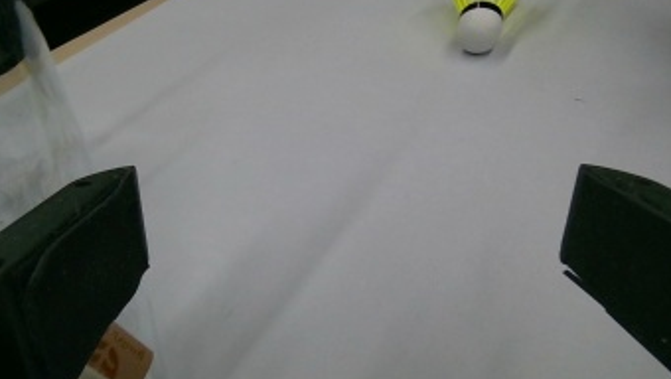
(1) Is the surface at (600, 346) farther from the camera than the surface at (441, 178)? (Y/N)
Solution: N
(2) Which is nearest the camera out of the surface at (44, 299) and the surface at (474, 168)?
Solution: Of the surface at (44, 299) and the surface at (474, 168), the one in front from the camera's view is the surface at (44, 299).
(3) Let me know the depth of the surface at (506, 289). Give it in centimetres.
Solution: Judging by eye, the surface at (506, 289) is 15.7 centimetres from the camera.
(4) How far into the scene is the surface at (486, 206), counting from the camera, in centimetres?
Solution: In this image, the depth of the surface at (486, 206) is roughly 18.6 centimetres.
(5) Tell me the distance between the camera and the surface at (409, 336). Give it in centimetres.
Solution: The range from the camera to the surface at (409, 336) is 14.9 centimetres.
